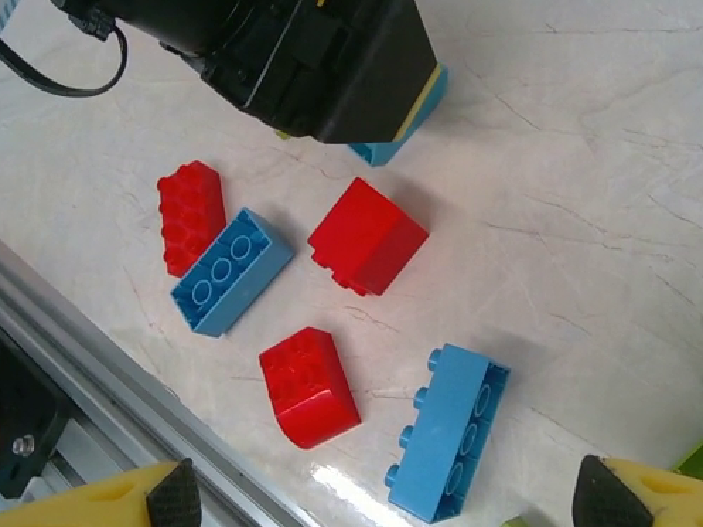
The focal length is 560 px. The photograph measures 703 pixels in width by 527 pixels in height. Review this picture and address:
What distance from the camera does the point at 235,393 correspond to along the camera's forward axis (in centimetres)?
29.3

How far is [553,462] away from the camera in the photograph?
20.8 centimetres

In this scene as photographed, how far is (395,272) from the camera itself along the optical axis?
26.2cm

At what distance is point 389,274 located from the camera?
0.850 ft

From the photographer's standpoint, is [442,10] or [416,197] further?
[442,10]

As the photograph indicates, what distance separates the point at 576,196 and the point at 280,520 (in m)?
0.200

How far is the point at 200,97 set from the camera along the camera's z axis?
1.239ft

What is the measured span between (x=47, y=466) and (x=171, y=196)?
0.189 m

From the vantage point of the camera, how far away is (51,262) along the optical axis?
40.8 centimetres

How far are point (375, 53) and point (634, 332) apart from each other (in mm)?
142

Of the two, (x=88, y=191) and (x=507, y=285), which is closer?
(x=507, y=285)

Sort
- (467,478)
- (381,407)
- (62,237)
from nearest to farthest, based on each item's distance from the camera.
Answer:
(467,478)
(381,407)
(62,237)

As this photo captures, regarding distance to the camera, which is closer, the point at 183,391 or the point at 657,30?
the point at 657,30

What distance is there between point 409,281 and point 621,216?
96mm

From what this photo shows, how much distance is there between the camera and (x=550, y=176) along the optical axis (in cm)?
24.2

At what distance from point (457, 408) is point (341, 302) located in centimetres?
9.3

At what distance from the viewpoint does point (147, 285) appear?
1.147ft

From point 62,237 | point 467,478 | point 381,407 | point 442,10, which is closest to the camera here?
point 467,478

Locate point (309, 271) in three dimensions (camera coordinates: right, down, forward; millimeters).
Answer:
(-22, 4, 292)

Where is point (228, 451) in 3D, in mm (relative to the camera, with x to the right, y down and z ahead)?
(-63, 96, 285)

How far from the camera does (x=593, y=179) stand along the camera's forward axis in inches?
9.12

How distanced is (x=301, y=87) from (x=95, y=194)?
0.269 meters

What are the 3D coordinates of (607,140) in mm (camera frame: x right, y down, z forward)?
(110, -52, 233)
